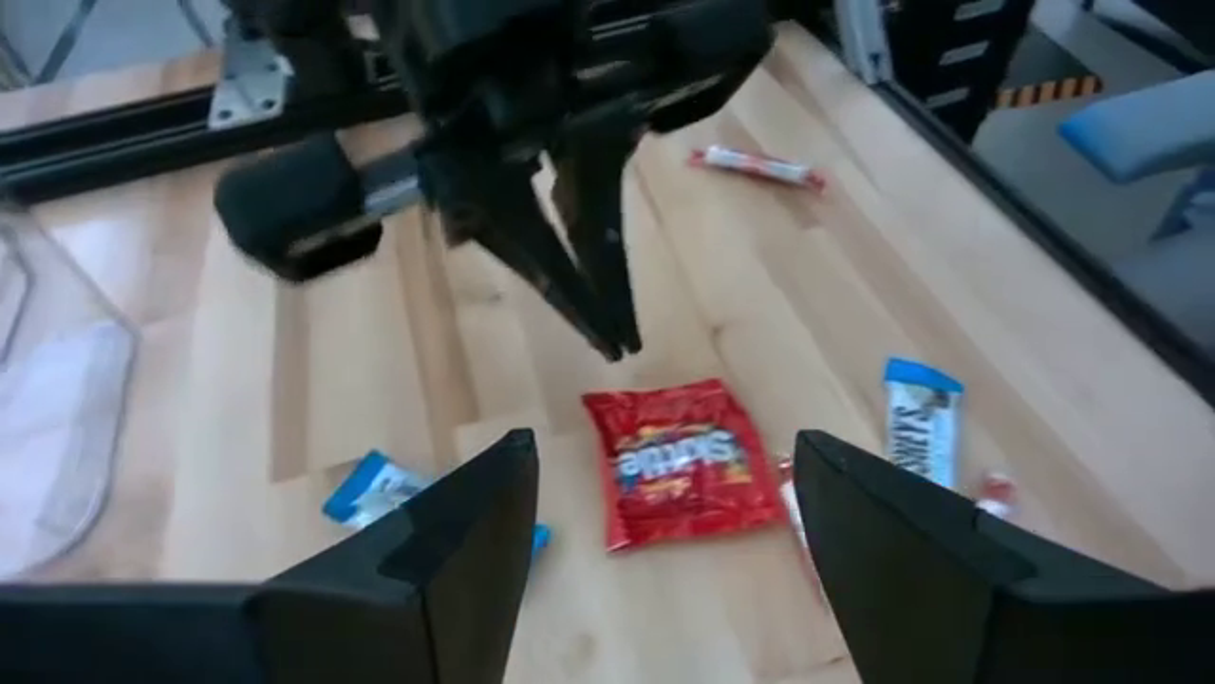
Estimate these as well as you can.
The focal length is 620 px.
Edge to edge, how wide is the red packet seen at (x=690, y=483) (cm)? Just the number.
6.9
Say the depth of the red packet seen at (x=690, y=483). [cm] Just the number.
25.4
